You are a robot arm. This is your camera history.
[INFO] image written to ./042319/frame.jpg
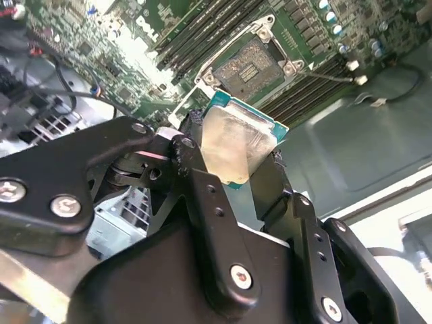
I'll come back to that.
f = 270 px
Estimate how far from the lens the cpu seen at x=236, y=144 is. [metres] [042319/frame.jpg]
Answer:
Approx. 0.145 m
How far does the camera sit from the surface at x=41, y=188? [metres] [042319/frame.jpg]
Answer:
Approx. 0.061 m
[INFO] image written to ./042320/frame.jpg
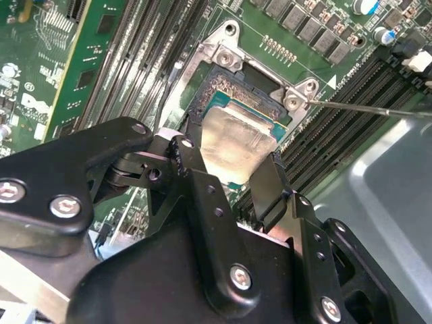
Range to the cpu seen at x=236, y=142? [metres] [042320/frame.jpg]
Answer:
Approx. 0.143 m
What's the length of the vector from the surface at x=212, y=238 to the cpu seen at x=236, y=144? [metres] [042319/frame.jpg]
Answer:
Approx. 0.083 m
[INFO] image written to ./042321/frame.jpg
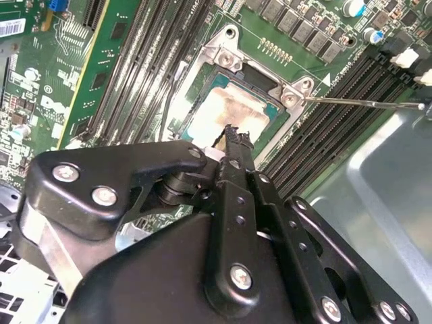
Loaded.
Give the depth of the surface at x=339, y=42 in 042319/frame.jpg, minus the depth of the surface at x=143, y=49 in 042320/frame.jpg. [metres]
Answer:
0.128 m
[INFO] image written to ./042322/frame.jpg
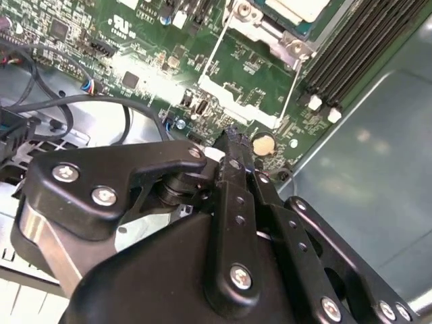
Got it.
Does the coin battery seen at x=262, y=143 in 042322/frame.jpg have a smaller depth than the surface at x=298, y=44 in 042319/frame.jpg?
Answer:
Yes
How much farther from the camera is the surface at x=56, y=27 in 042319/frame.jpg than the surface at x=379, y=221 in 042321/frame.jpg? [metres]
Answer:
0.112 m
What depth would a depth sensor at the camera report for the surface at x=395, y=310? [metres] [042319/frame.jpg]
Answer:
Approx. 0.080 m
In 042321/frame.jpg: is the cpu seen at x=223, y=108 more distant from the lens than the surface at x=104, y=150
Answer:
Yes
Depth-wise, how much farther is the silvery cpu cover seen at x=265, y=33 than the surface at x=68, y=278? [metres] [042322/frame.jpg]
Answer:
Approx. 0.126 m
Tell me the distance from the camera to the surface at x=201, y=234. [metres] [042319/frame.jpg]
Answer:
Approx. 0.070 m
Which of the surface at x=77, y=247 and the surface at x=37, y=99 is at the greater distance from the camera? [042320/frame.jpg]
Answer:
The surface at x=37, y=99
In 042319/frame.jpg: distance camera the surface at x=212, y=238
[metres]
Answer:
Approx. 0.067 m
